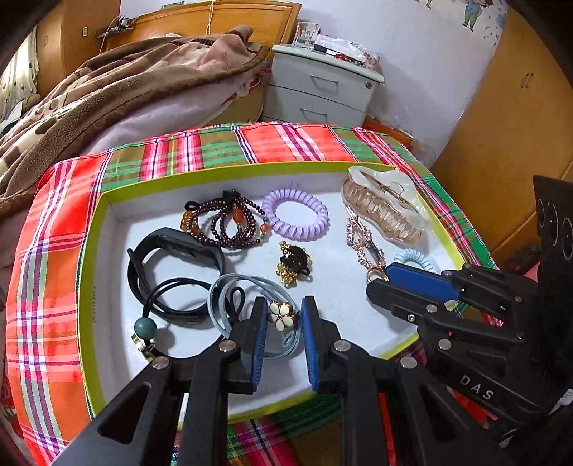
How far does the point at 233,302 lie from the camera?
0.120m

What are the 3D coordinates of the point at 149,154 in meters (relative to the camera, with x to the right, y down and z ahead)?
(-0.143, -0.099, 0.190)

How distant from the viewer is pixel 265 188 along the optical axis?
0.574ft

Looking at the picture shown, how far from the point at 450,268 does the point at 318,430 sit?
175 mm

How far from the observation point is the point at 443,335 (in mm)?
80

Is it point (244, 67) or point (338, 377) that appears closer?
point (338, 377)

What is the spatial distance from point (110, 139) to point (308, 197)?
356mm

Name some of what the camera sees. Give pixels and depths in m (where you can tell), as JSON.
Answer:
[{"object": "grey-blue hair tie", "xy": [222, 297]}, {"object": "cream flower charm", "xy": [281, 315], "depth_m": 0.119}]

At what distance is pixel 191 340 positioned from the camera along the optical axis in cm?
10.9

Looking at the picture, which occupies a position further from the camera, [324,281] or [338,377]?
[324,281]

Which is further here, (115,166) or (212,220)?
(115,166)

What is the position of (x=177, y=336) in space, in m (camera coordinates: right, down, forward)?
(-0.060, 0.052, 0.108)

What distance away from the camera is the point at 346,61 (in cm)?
55.8

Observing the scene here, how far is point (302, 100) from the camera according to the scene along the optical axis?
2.220 feet

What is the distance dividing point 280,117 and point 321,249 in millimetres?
771

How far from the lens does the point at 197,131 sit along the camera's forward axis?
223 millimetres

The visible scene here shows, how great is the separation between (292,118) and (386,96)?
0.539 meters

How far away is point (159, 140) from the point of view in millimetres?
205
